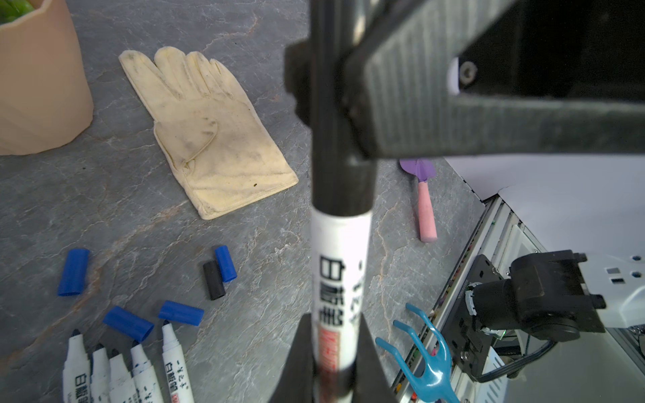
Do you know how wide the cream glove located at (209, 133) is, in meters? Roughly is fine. The cream glove located at (209, 133): about 0.14 m.
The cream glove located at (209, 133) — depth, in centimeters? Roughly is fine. Its depth is about 29 cm.
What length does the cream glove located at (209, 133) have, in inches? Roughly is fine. I'd put the cream glove located at (209, 133) at 10 in.
